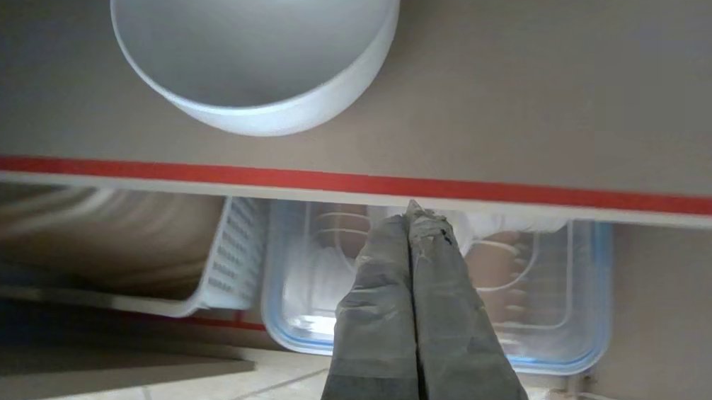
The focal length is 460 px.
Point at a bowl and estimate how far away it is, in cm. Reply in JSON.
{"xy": [254, 59], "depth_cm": 22.6}
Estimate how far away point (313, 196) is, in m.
0.23
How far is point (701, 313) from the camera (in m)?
0.29
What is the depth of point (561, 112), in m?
0.23
